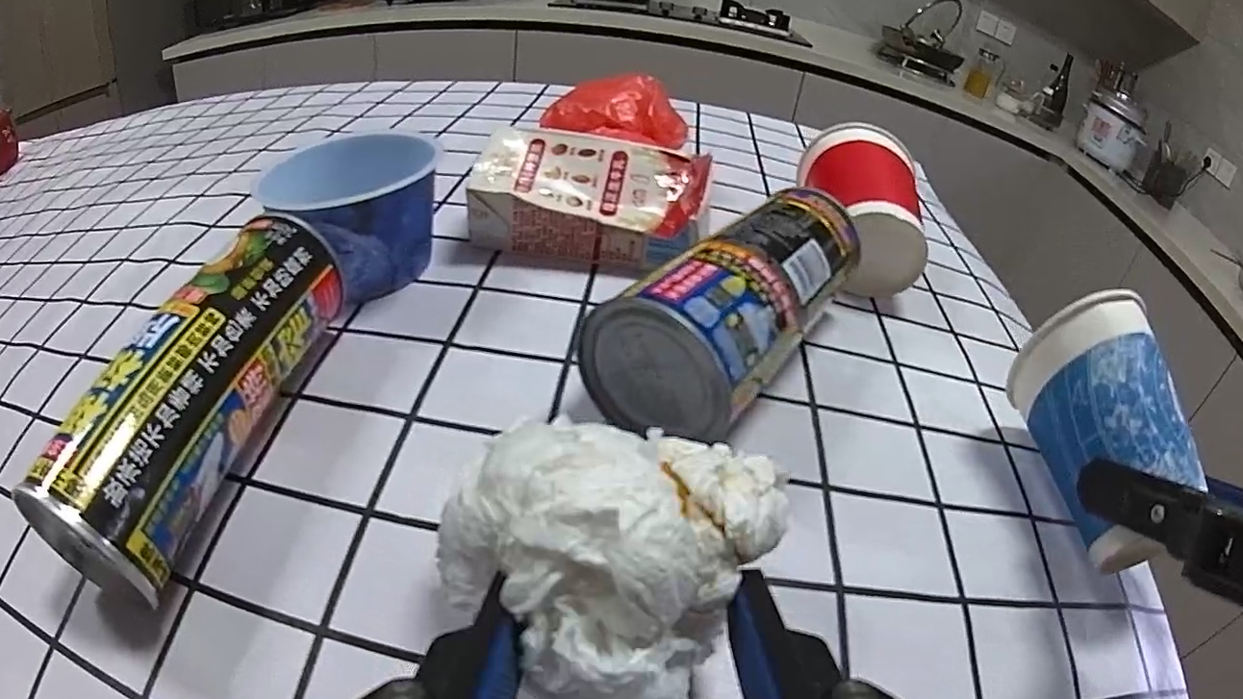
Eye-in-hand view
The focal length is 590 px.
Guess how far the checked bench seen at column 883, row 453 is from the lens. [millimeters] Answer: 200 millimeters from the camera.
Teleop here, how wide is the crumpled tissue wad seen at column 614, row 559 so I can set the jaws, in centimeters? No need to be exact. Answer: Approximately 6 centimeters.
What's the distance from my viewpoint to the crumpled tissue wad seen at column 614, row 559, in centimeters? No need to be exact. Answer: It's about 10 centimeters away.
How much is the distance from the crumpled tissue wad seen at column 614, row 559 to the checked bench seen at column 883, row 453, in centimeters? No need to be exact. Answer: The distance is about 14 centimeters.
